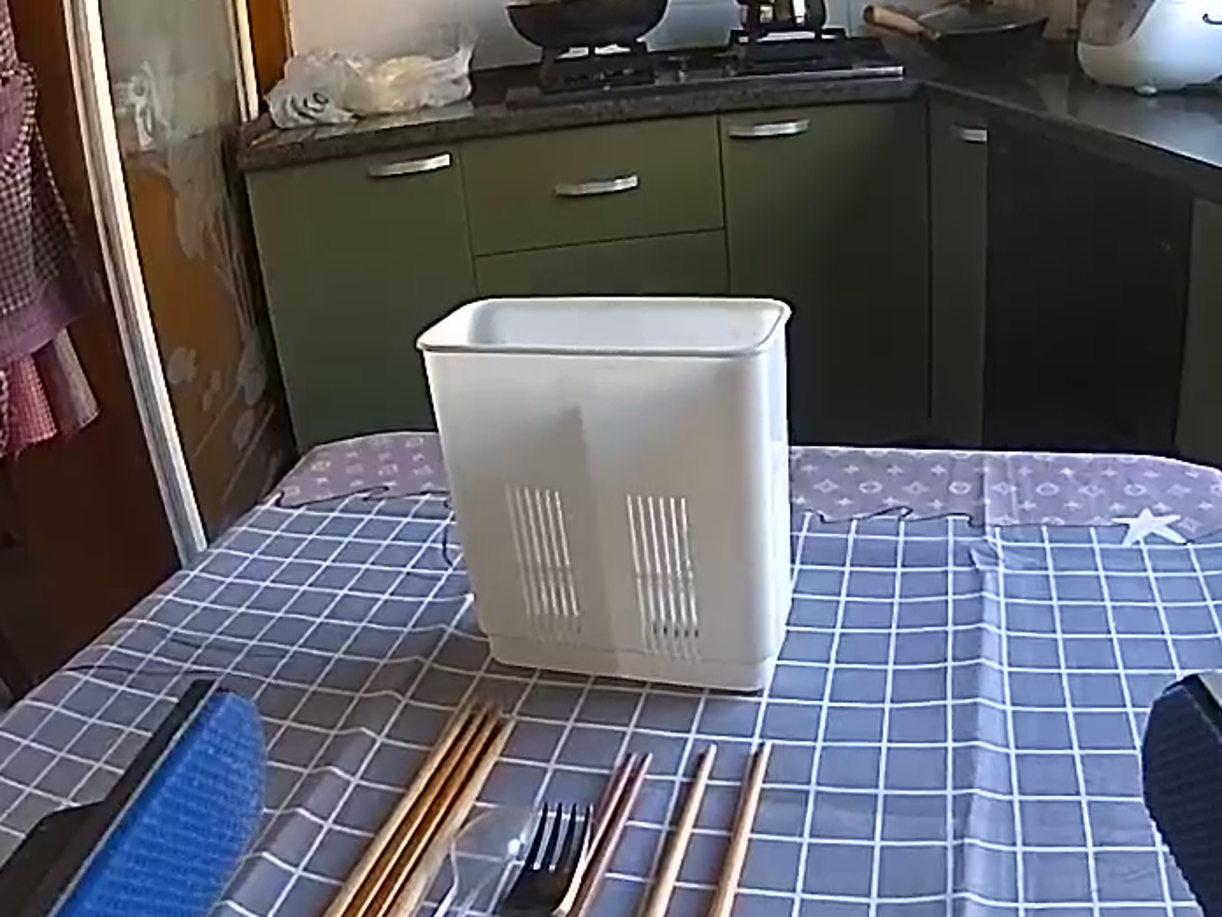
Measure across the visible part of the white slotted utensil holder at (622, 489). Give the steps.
True span ≈ 16.6 cm
Edge pixels: (600, 297), (605, 677)
Apparent span = sqrt((605 - 600)^2 + (677 - 297)^2) = 380 px
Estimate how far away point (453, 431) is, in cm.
43.6
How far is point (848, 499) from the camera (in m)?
0.610
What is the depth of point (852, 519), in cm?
58.7
